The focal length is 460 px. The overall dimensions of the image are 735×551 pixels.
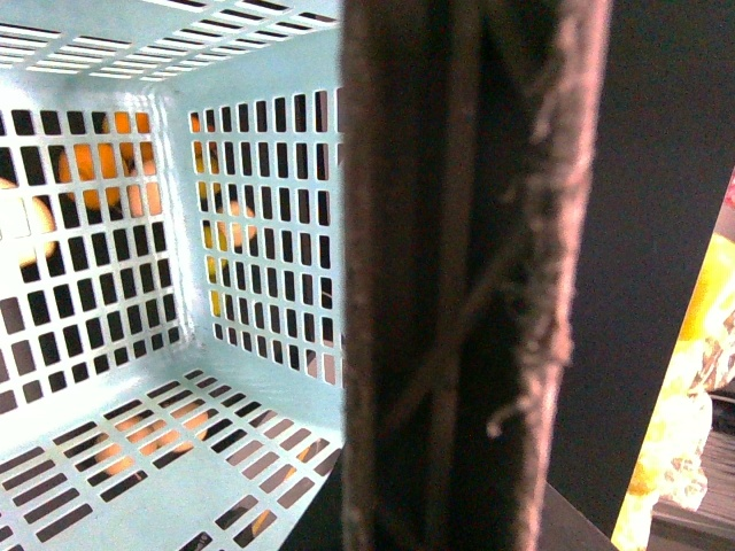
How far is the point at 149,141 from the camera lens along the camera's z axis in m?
0.30

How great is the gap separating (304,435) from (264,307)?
92 millimetres

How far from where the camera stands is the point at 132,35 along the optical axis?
196mm

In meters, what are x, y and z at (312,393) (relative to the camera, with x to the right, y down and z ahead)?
(-0.038, 0.078, 0.320)

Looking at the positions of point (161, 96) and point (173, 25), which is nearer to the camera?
point (173, 25)

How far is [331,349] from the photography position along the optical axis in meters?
0.31

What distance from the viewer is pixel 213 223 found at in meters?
0.32

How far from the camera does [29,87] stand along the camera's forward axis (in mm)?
242

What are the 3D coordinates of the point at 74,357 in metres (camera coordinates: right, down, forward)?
(-0.187, 0.048, 0.290)

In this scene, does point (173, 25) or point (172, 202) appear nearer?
point (173, 25)

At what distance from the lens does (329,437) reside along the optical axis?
0.30 m

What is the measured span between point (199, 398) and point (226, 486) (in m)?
0.08

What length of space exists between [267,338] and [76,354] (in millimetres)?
121

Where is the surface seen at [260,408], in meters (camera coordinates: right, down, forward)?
(-0.075, 0.089, 0.322)

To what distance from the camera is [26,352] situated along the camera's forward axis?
267 mm

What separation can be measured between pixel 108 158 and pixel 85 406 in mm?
162

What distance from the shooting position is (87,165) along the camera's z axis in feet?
0.90

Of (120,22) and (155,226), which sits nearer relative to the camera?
(120,22)

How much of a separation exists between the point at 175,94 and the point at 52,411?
21.5 centimetres

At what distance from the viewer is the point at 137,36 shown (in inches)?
7.77

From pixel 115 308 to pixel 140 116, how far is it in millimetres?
127
